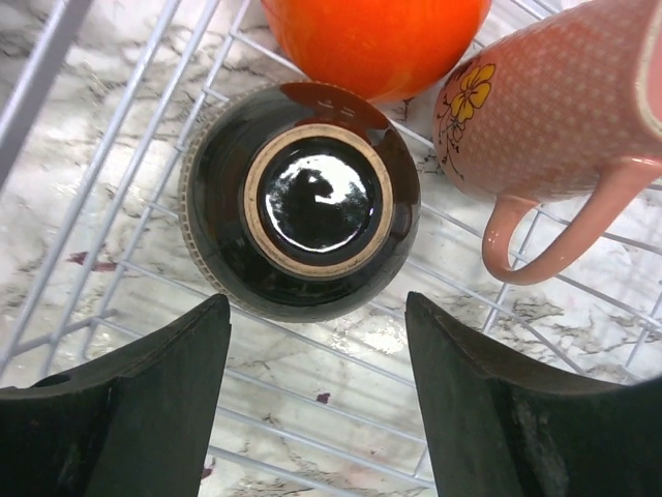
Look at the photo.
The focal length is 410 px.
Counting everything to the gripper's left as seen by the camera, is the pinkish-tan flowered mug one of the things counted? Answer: no
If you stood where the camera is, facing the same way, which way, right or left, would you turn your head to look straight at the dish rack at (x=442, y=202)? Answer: right
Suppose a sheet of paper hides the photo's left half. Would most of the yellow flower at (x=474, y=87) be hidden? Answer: no
